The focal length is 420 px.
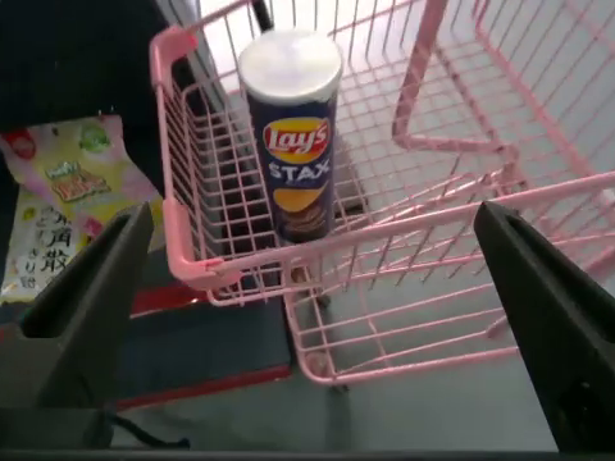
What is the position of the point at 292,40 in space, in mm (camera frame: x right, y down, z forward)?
(-11, -128, 282)

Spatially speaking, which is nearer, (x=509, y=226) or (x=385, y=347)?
(x=509, y=226)

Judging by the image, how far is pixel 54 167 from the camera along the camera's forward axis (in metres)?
0.47

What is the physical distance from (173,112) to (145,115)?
26.2cm

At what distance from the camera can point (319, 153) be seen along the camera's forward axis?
315 millimetres

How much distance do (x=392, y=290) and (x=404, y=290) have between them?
1.07 inches

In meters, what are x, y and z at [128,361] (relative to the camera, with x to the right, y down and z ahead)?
(-0.409, 0.300, 0.929)

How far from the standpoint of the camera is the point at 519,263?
10.2 centimetres

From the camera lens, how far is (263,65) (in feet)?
0.90

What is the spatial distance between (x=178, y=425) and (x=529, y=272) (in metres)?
1.03

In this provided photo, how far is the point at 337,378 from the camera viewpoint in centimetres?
84.0

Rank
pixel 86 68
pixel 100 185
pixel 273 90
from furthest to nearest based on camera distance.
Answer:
pixel 86 68
pixel 100 185
pixel 273 90

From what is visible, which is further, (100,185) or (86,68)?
(86,68)

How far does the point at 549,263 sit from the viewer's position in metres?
0.10

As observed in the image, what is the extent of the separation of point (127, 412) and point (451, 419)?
73.8 centimetres

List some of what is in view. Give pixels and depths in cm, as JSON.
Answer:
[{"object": "blue chip can", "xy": [288, 135], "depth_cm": 29.4}]

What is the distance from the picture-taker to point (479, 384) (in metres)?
0.93

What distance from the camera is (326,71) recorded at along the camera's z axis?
0.27 metres
